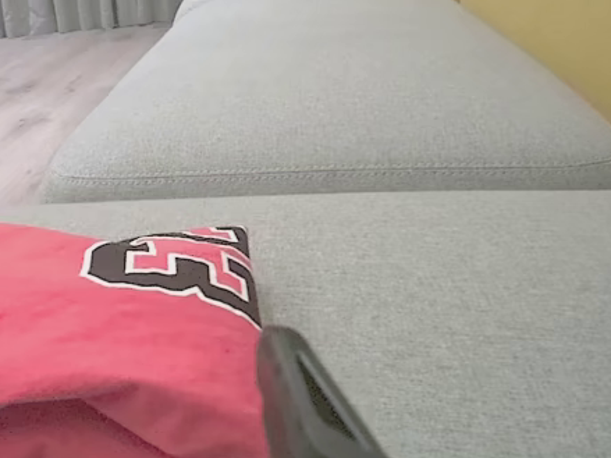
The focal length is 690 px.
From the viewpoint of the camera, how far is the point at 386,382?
271mm

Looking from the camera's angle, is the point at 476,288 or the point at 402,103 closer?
the point at 476,288

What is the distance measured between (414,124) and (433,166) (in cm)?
5.6

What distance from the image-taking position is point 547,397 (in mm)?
270

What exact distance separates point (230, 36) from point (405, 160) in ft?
1.533

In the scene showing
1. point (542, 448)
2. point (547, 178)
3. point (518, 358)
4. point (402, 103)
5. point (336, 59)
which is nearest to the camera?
point (542, 448)

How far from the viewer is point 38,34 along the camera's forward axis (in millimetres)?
3582

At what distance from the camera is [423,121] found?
0.673 metres

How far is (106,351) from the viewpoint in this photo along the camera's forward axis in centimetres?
20.8

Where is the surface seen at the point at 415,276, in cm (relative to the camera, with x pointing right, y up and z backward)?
(4.9, -2.3, -34.8)

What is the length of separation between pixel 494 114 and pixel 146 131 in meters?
0.316

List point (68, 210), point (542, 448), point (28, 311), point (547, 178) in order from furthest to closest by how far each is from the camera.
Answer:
point (547, 178), point (68, 210), point (542, 448), point (28, 311)

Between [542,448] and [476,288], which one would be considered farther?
[476,288]

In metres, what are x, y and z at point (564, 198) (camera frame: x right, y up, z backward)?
(0.150, 0.017, -0.473)

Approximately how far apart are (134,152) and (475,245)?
0.373 metres

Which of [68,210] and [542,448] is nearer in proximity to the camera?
[542,448]

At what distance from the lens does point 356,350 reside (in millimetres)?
288

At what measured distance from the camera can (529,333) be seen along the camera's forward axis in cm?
30.6

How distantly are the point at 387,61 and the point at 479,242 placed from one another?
1.567 ft

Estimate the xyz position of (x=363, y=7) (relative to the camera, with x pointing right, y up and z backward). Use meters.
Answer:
(0.084, 0.349, -1.191)

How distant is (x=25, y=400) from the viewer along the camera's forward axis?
19.3 cm

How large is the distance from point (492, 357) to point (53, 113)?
205.7 centimetres

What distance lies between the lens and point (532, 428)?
0.255 meters
